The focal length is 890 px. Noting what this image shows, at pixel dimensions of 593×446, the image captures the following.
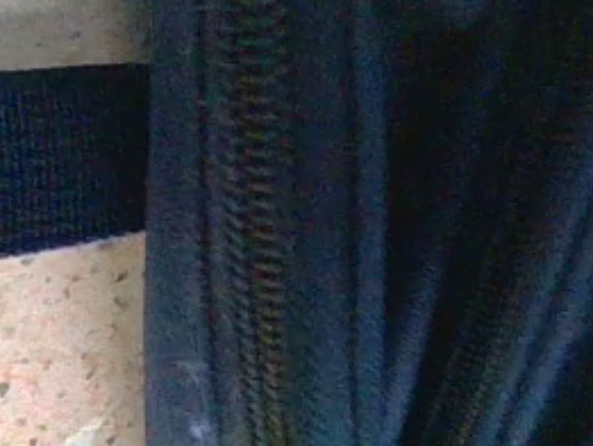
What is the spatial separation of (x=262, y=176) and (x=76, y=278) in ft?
0.26

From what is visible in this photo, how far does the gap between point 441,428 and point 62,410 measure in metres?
0.07

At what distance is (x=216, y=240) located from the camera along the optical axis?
8.2cm

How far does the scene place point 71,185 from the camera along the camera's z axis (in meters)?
0.13

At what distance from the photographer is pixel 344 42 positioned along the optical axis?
70mm

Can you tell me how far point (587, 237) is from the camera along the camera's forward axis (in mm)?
101

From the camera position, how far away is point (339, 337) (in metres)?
0.08

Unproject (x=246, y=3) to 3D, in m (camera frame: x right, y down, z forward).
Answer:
(-0.004, -0.017, 0.069)

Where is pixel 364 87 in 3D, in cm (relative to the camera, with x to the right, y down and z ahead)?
(0.6, -1.1, 7.3)

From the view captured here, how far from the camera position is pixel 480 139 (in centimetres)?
9.8

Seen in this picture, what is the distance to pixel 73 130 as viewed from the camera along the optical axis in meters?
0.13

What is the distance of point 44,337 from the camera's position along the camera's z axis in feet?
0.48

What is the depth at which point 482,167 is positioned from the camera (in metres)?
0.10

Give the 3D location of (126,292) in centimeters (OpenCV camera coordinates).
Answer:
(-3.0, 1.2, 15.7)

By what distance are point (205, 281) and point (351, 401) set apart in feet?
0.06
